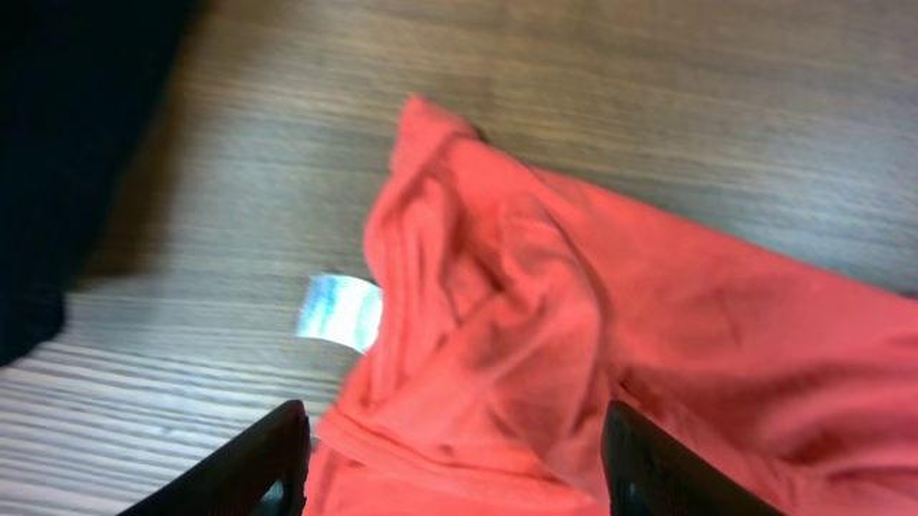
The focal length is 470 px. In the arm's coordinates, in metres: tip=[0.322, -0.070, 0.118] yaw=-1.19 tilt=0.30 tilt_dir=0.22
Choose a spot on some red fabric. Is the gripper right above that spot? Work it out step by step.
Red fabric: pixel (571, 301)
Where the gripper would land: (445, 301)
Error right in the picture ≈ 0.051 m
Error up in the picture ≈ 0.001 m
Picture right, in the arm's axes = (cos(yaw), sin(yaw)) = (cos(-1.19), sin(-1.19)) = (0.372, -0.928)
Picture up, in the arm's axes = (-sin(yaw), cos(yaw)) = (0.928, 0.372)
Move = error right * picture right + error up * picture up = 0.051 * (0.372, -0.928) + 0.001 * (0.928, 0.372) = (0.020, -0.047) m
New position = tip + move = (0.322, -0.070) + (0.020, -0.047) = (0.342, -0.117) m
Distance to move = sqrt(0.020^2 + (-0.047)^2) = 0.051 m
Lined up (within 0.02 m)? 0.051 >= 0.02, so no
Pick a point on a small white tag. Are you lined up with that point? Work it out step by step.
Small white tag: pixel (342, 306)
Where the gripper would land: (445, 301)
Error right in the picture ≈ -0.049 m
Error up in the picture ≈ -0.009 m
Picture right, in the arm's axes = (cos(yaw), sin(yaw)) = (cos(-1.19), sin(-1.19)) = (0.372, -0.928)
Picture up, in the arm's axes = (-sin(yaw), cos(yaw)) = (0.928, 0.372)
Move = error right * picture right + error up * picture up = -0.049 * (0.372, -0.928) + (-0.009) * (0.928, 0.372) = (-0.027, 0.042) m
New position = tip + move = (0.322, -0.070) + (-0.027, 0.042) = (0.295, -0.028) m
Distance to move = sqrt((-0.027)^2 + 0.042^2) = 0.050 m
Lined up (within 0.02 m)? 0.050 >= 0.02, so no
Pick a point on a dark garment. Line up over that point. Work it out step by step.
Dark garment: pixel (88, 49)
Where the gripper would land: (445, 301)
Error right in the picture ≈ -0.136 m
Error up in the picture ≈ 0.097 m
Picture right, in the arm's axes = (cos(yaw), sin(yaw)) = (cos(-1.19), sin(-1.19)) = (0.372, -0.928)
Picture up, in the arm's axes = (-sin(yaw), cos(yaw)) = (0.928, 0.372)
Move = error right * picture right + error up * picture up = -0.136 * (0.372, -0.928) + 0.097 * (0.928, 0.372) = (0.039, 0.162) m
New position = tip + move = (0.322, -0.070) + (0.039, 0.162) = (0.361, 0.092) m
Distance to move = sqrt(0.039^2 + 0.162^2) = 0.167 m
Lined up before the move (within 0.02 m)? 0.167 >= 0.02, so no
